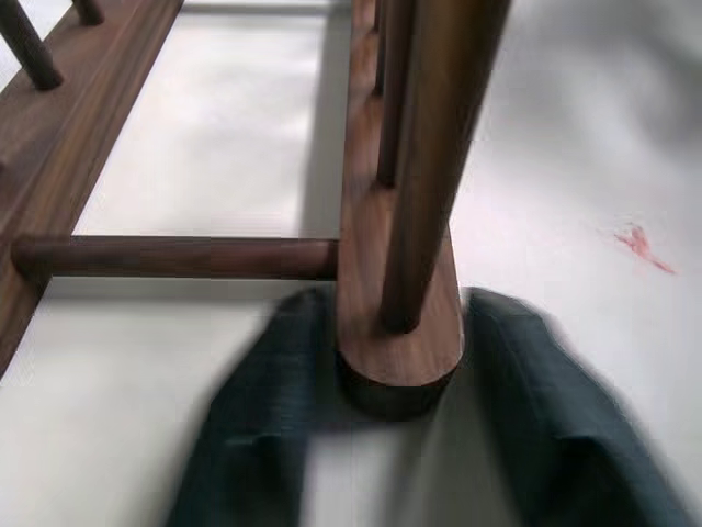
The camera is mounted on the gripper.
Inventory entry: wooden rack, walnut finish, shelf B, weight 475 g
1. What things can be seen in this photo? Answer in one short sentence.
A dark brown wooden rack with round pegs, a white surface with a reddish mark, and two dark gripper fingers are in view.
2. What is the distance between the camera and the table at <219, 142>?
Approx. 140 millimetres
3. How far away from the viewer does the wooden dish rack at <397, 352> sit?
Approx. 84 millimetres
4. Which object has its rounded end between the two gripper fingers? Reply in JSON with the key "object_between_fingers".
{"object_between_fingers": "brown wooden rack"}
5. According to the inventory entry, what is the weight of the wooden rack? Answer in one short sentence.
The wooden rack's listed weight is 475 g.
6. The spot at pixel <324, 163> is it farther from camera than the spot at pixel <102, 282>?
Yes
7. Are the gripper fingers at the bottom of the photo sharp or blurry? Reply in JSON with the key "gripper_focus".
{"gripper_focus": "blurry"}
